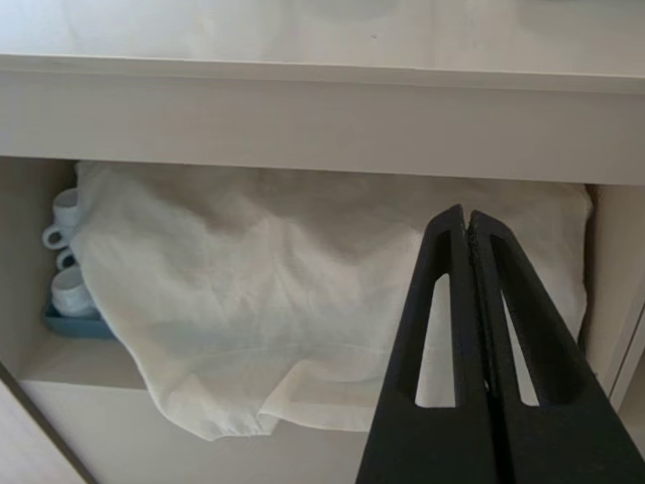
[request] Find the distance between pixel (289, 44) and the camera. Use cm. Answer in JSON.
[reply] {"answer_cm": 49.9}
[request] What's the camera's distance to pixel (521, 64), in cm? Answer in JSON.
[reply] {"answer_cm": 44.1}
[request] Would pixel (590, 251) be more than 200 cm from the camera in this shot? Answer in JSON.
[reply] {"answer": false}
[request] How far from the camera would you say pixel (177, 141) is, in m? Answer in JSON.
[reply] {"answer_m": 0.551}
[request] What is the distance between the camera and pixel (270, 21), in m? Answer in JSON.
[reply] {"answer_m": 0.543}
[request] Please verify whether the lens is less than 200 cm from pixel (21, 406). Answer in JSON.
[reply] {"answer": true}
